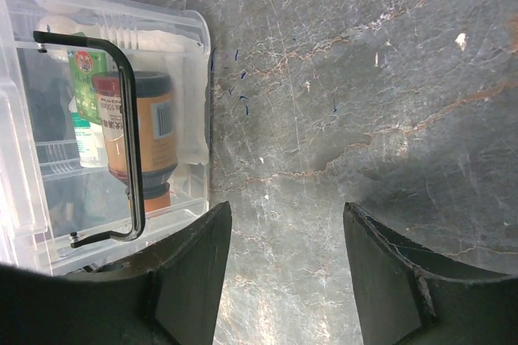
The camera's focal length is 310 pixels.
- Check: the black handle at (44, 37) lies to the left of the end effector?
- Yes.
- remaining TCP advance to the black handle at (44, 37)? Answer in cm. Reply in plain English.
- Roughly 5.1 cm ahead of the tips.
